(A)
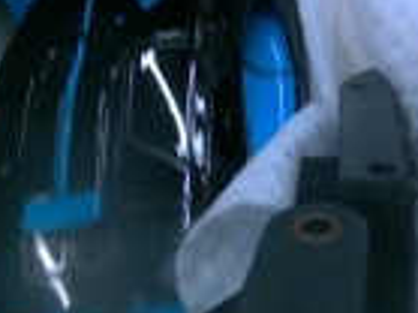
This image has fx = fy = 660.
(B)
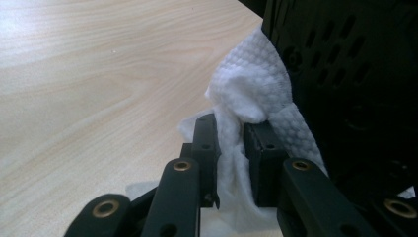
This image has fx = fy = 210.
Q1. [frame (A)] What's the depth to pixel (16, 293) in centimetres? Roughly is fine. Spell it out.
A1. Ten centimetres.

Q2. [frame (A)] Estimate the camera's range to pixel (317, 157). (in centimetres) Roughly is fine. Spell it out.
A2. Eight centimetres.

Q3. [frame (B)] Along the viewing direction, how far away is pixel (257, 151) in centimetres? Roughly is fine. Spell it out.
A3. Eight centimetres.

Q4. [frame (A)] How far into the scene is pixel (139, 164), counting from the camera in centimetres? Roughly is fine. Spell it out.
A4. Ten centimetres.

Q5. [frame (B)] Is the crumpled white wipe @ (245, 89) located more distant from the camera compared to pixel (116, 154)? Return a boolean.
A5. False

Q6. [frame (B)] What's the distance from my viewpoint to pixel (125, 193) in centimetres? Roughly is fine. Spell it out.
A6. Twelve centimetres.

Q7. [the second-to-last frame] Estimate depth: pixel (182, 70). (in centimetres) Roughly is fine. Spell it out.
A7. Ten centimetres.

